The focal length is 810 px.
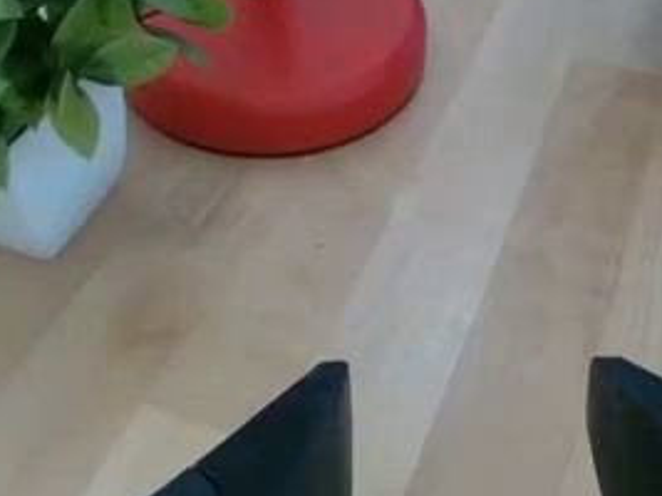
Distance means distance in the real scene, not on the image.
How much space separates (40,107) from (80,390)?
0.324 ft

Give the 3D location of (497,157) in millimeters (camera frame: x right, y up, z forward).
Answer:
(74, 40, 350)

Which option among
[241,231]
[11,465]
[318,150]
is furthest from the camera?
[318,150]

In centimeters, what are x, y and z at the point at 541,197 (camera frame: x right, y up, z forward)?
(9.0, 2.2, 33.5)

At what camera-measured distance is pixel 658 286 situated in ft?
1.003

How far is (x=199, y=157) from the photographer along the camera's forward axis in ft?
1.155

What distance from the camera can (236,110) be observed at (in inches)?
13.40

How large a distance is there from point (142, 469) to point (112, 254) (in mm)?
92

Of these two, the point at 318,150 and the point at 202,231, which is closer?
the point at 202,231

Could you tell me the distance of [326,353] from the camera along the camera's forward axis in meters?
0.290

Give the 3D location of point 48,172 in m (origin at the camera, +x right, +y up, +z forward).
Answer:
(-0.097, 0.026, 0.286)

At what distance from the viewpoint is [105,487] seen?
26.1 centimetres

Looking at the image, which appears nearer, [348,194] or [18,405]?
[18,405]

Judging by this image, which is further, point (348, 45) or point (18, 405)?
point (348, 45)

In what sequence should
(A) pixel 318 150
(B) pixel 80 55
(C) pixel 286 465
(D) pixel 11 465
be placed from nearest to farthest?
(C) pixel 286 465 < (B) pixel 80 55 < (D) pixel 11 465 < (A) pixel 318 150

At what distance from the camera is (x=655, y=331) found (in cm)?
29.3

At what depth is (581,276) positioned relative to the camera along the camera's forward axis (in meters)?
0.309

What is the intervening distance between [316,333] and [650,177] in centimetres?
16.5

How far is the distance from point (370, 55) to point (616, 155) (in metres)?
0.118

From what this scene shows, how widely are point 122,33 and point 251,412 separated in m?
0.129

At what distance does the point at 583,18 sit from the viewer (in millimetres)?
412

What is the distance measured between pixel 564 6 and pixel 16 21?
29.2 cm

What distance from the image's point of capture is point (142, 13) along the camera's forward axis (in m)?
0.243
